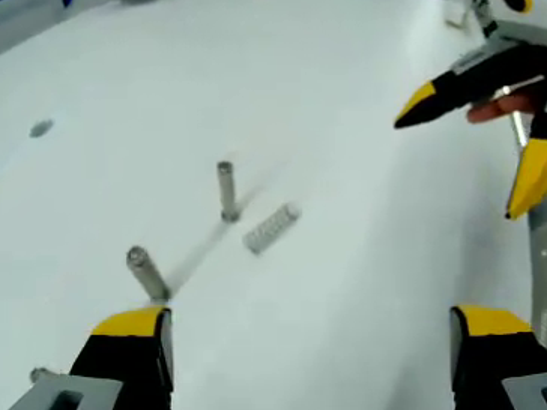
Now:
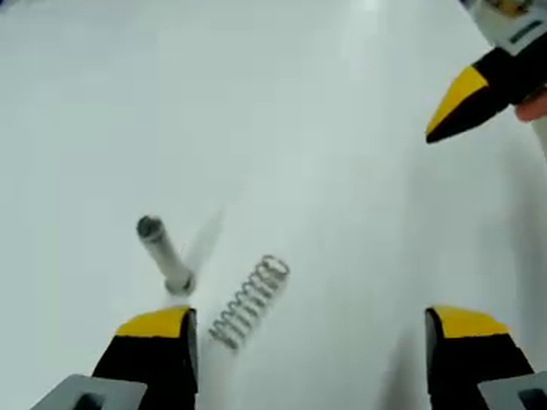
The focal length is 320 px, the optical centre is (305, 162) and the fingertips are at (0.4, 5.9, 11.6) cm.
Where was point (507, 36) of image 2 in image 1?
[458, 63]
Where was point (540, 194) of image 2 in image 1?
[500, 200]
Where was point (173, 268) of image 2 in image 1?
[230, 202]
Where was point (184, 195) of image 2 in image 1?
[240, 167]
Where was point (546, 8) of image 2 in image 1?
[490, 43]
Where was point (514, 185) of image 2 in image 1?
[479, 190]
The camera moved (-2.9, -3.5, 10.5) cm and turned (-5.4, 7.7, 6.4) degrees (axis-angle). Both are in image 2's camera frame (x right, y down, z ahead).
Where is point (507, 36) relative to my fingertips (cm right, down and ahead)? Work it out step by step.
Match in image 1: (458, 63)
Lens distortion: too large to triangulate
Depth ≈ 14.9 cm
Right of the camera ≈ 11.8 cm
Down from the camera ≈ -7.3 cm
From the fingertips = (right, down, depth) - fingertips = (11.8, -7.3, 14.9) - (0.4, 5.9, 11.6) = (11.4, -13.2, 3.3) cm
Between the fingers? no
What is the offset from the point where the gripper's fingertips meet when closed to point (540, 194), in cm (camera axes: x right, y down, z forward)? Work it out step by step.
Match in image 1: (500, 200)
Lens distortion: too large to triangulate
Depth ≈ 22.6 cm
Right of the camera ≈ 20.7 cm
Down from the camera ≈ 2.8 cm
From the fingertips = (right, down, depth) - fingertips = (20.7, 2.8, 22.6) - (0.4, 5.9, 11.6) = (20.3, -3.1, 11.0) cm
Between the fingers? no
